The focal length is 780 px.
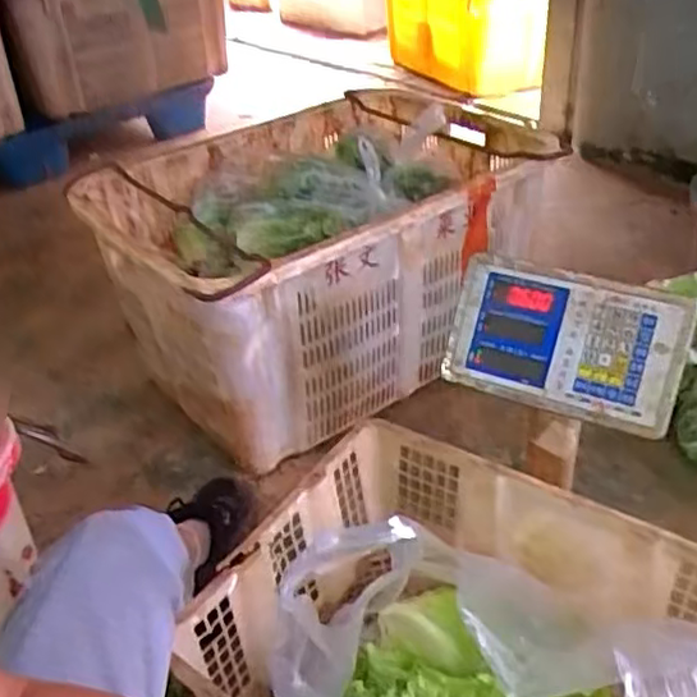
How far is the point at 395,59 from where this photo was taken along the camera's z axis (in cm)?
266.7

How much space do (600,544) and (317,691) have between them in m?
0.333

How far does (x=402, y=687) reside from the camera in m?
0.674

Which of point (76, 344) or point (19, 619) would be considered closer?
point (19, 619)

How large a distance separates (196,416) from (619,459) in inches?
25.80

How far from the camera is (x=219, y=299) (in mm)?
920

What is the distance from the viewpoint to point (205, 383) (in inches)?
43.82

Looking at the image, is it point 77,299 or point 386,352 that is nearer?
point 386,352

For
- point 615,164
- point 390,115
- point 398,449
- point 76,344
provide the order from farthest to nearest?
1. point 615,164
2. point 76,344
3. point 390,115
4. point 398,449

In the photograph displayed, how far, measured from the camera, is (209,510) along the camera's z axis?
0.991m

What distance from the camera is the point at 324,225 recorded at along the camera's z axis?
1.070 meters

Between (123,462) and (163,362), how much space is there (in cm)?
16.7

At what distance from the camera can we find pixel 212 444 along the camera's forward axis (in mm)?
1223

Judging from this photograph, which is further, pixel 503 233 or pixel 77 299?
pixel 77 299

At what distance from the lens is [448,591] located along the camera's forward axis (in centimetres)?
79.6

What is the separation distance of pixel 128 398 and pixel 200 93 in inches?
51.79

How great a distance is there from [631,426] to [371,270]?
0.429m

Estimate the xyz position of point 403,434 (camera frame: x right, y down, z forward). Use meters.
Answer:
(0.060, 0.094, 0.854)

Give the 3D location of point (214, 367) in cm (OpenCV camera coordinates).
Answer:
(-17.9, 2.6, 104.3)

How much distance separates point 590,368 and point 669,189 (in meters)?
1.083

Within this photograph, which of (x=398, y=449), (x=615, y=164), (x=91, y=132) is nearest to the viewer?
(x=398, y=449)

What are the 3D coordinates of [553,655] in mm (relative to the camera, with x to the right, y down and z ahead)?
(156, 234, 595)

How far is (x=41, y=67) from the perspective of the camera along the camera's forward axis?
6.609 ft
